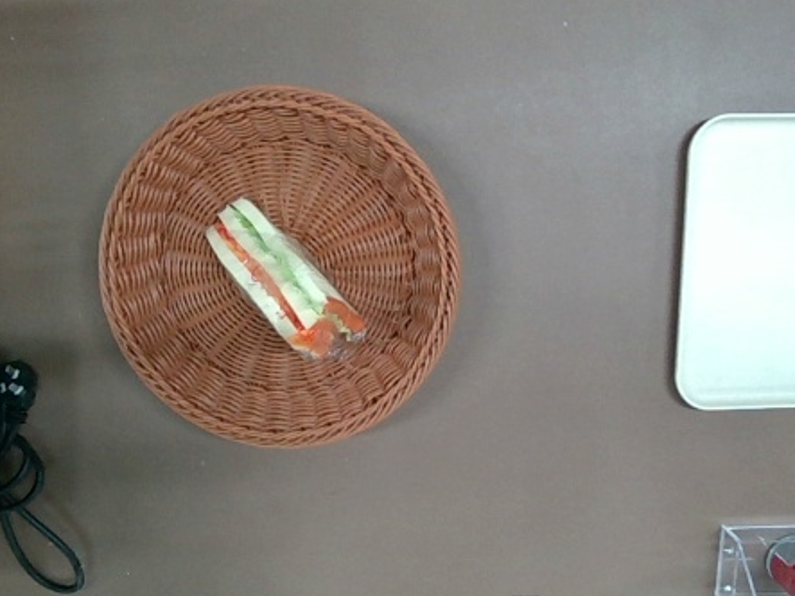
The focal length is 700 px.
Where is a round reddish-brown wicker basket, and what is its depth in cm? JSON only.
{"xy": [340, 182], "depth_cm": 59.3}
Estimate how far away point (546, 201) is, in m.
0.616
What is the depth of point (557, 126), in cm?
60.4
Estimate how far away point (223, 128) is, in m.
0.559
